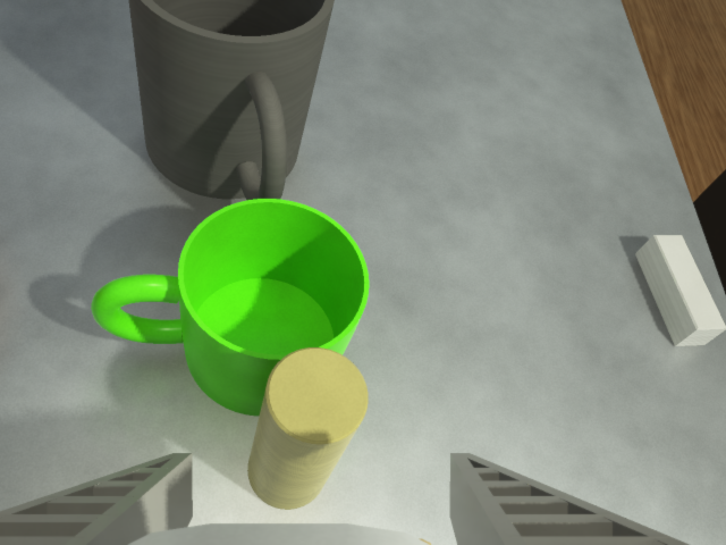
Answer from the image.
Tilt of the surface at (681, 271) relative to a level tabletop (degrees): 0°
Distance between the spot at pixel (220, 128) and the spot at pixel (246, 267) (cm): 6.2 centimetres
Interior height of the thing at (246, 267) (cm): 5.4 centimetres
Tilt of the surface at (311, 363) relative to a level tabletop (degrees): 0°
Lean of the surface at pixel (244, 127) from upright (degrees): 2°
